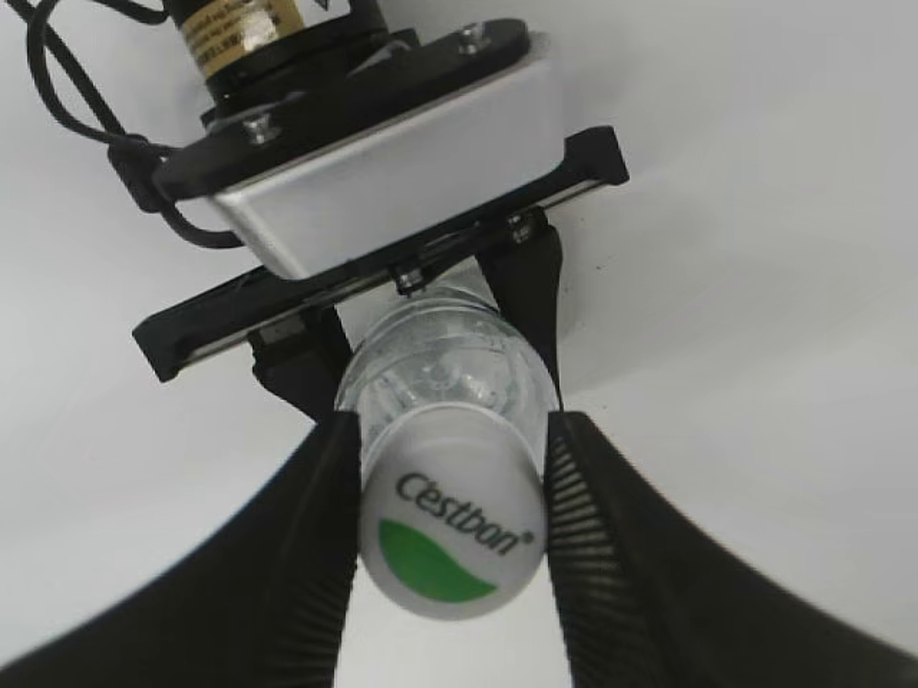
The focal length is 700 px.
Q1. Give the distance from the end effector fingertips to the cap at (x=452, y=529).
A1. Roughly 0.021 m.

